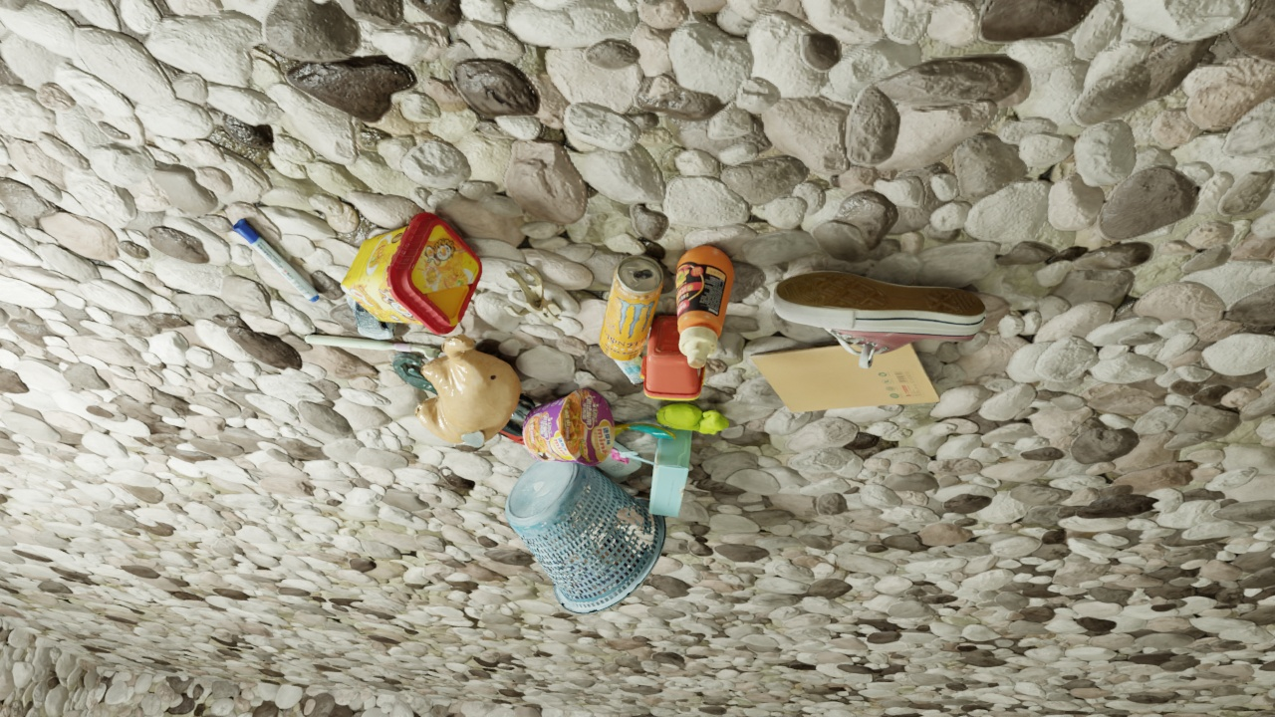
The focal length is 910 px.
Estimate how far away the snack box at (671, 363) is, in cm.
114.5
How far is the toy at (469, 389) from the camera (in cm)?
126.2
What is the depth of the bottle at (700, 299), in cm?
100.9
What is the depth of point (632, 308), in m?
1.070
